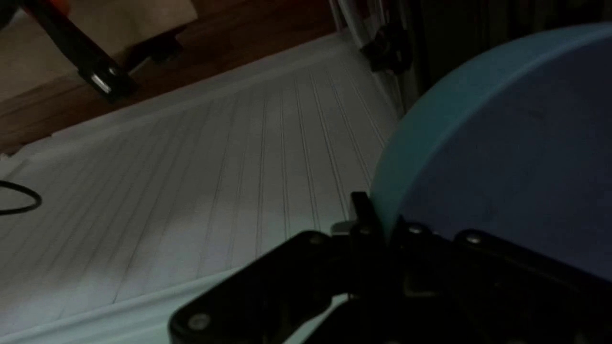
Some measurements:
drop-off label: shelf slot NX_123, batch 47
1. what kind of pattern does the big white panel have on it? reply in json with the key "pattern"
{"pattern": "parallel grooved lines"}
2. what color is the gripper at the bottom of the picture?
black
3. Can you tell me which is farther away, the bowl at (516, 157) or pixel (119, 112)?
Probably pixel (119, 112).
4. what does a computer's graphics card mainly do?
it handles rendering images and video so they can be shown on a screen.
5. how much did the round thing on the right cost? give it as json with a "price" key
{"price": "can't tell from the photo"}
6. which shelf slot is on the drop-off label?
NX_123
